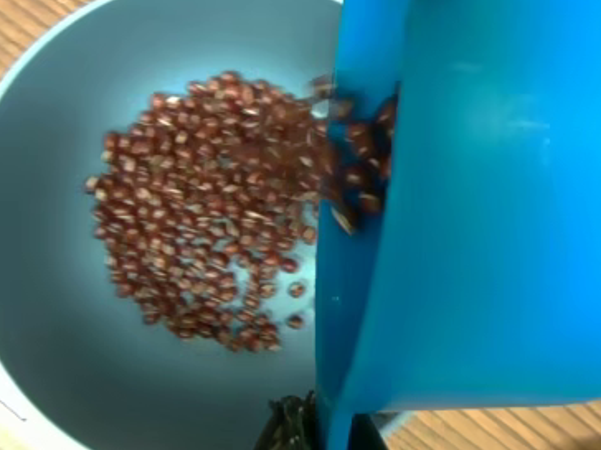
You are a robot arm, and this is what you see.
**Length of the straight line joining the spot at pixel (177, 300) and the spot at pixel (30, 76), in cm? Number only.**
10.3

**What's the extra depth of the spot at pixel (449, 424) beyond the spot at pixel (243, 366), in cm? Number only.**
5.9

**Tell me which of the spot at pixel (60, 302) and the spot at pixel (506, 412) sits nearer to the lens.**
spot at pixel (60, 302)

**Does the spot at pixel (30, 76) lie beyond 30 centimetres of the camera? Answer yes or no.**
No.

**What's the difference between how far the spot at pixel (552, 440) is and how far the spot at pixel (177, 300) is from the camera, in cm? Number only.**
6.6

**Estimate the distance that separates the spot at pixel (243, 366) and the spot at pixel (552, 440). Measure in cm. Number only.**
19.0

